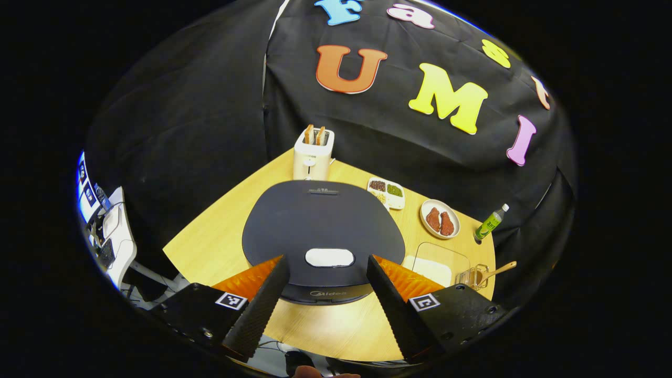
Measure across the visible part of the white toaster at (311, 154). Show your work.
Actual size ≈ 11.2 cm
Opposite edges: (293, 154), (330, 155)
Apparent size = √((330 - 293)² + (155 - 154)²) = 37 px
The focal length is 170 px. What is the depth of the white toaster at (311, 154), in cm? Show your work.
Distance = focal length × actual size / apparent size = 170 × 11.2 / 37 = 51.5 cm
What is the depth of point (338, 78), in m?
0.571
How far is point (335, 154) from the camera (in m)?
0.803
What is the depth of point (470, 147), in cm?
53.5
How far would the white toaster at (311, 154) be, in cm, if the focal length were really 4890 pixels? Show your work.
Distance = focal length × actual size / apparent size = 4890 × 11.2 / 37 = 1480.2 cm
